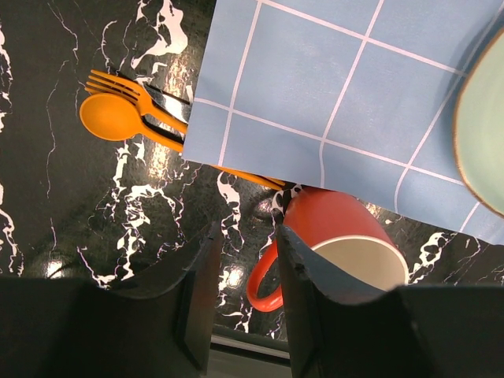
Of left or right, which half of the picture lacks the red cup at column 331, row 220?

Left

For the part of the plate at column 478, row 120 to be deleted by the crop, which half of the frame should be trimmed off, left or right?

Right

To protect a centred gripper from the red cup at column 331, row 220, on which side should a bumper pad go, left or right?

Right

